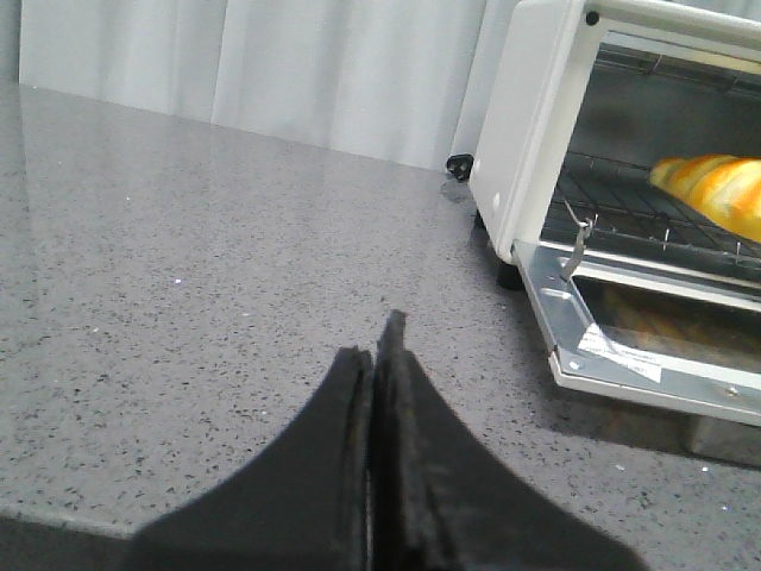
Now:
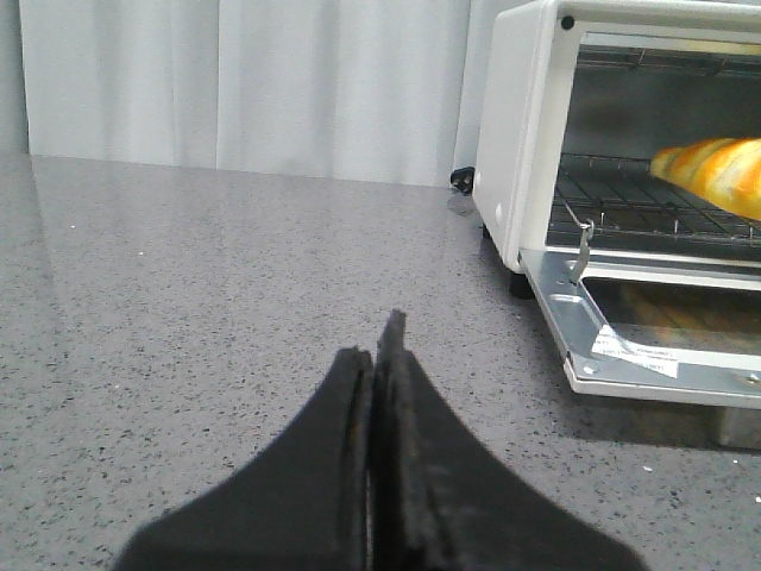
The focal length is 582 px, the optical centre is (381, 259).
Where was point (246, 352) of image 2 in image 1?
[230, 311]
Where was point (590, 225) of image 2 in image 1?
[588, 224]
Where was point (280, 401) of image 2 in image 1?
[261, 363]
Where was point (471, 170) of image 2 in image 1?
[469, 158]
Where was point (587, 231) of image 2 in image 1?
[585, 230]
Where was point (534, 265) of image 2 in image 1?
[526, 258]
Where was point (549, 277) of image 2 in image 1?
[541, 271]
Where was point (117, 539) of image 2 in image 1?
[88, 483]
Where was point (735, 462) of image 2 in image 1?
[704, 470]
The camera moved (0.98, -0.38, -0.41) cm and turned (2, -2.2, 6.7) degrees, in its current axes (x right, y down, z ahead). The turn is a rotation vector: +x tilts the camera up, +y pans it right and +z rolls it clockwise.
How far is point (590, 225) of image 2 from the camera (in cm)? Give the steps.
Same point in image 1: (588, 224)
Lens distortion: small
Without the rotation = (588, 224) rotated by (-2, 2.2, -6.7) degrees = (609, 218)
Parallax in x = 609 - 590 = 19 px
Pixels from centre = 609 - 381 = 228 px
Depth = (focal length * move right - pixels from centre * move ahead) / parallax = (582 * 0.98 - 228 * (-0.41)) / 19 = (570.36 - (-93.48)) / 19 = 663.84 / 19 = 34.9 cm
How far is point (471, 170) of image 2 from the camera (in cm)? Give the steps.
Same point in image 1: (469, 158)
Lens distortion: small
Without the rotation = (469, 158) rotated by (-2, 2.2, -6.7) degrees = (480, 167)
Parallax in x = 480 - 471 = 9 px, too small to triangulate
Estimated depth ≈ 74.2 cm
